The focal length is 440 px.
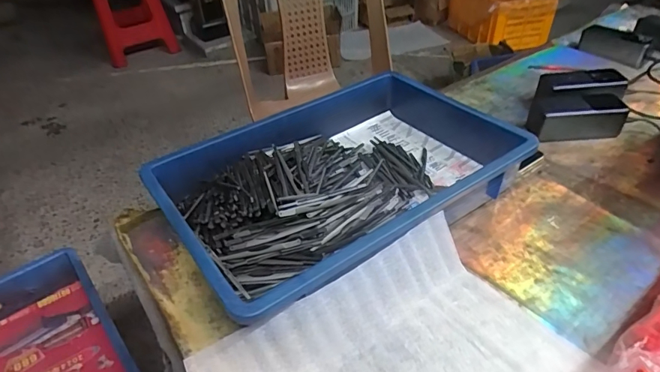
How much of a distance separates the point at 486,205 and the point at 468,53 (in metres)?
1.217

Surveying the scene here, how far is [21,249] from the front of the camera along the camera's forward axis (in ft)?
4.257

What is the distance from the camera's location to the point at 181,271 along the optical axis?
0.509 metres

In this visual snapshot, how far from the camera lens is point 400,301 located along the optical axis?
450mm

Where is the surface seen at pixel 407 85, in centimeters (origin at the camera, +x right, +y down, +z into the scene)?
(12.6, -16.2, 70.9)

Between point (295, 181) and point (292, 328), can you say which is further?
point (295, 181)

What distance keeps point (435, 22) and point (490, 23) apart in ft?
1.040

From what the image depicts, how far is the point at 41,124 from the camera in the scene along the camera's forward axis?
1.780 m

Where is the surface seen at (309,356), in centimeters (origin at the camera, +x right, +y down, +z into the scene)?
(-1.9, 15.9, 40.8)

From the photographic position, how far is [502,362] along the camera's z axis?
404 millimetres

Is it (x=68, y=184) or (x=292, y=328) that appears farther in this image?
(x=68, y=184)

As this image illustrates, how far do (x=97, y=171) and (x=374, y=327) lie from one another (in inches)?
55.85

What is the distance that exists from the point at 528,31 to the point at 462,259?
1904mm

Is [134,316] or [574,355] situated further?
[134,316]

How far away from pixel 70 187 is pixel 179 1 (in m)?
0.855

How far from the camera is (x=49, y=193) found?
1437mm

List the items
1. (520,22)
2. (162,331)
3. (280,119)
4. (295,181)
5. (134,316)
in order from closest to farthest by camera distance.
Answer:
1. (162,331)
2. (295,181)
3. (280,119)
4. (134,316)
5. (520,22)

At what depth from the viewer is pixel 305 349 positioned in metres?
0.409

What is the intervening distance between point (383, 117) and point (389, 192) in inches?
9.99

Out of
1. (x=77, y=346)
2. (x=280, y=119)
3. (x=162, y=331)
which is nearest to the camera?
(x=162, y=331)

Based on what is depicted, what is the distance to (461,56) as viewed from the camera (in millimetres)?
1617

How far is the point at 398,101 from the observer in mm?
725

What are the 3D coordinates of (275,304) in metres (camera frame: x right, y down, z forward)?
(-0.048, 0.104, 0.384)
